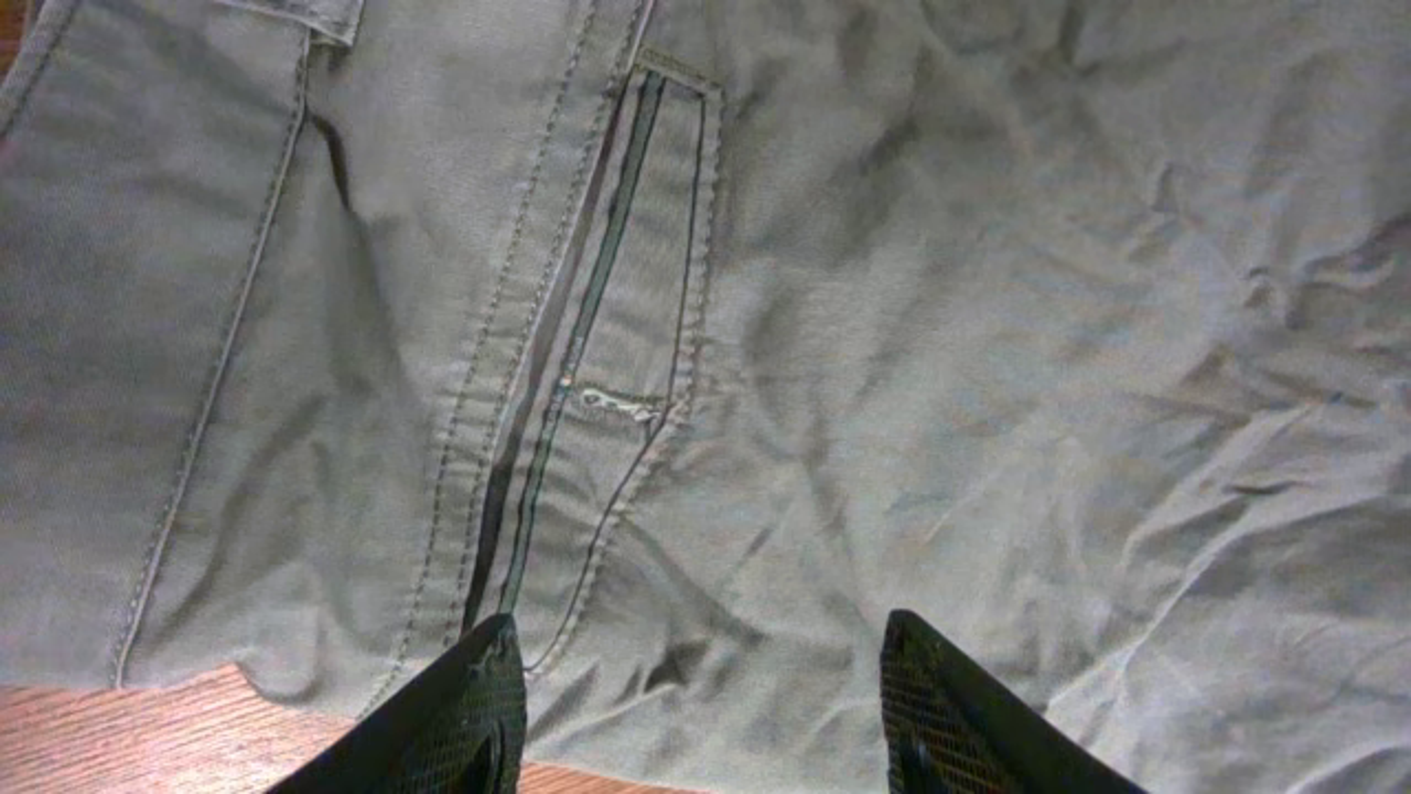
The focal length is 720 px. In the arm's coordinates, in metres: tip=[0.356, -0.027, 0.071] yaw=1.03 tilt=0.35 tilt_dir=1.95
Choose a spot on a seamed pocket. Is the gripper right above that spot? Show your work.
Seamed pocket: at (607, 378)
Going straight down, the gripper lands at: (634, 485)
Error right in the picture: about -0.006 m
Error up in the picture: about 0.026 m
Picture right, in the arm's axes = (cos(yaw), sin(yaw)) = (cos(1.03), sin(1.03)) = (0.515, 0.857)
Picture up, in the arm's axes = (-sin(yaw), cos(yaw)) = (-0.857, 0.515)
Move = error right * picture right + error up * picture up = -0.006 * (0.515, 0.857) + 0.026 * (-0.857, 0.515) = (-0.025, 0.008) m
Goal = tip + move = (0.356, -0.027) + (-0.025, 0.008) = (0.331, -0.019) m
Length of the move = sqrt((-0.025)^2 + 0.008^2) = 0.026 m
Lined up (within 0.02 m)? 0.026 >= 0.02, so no
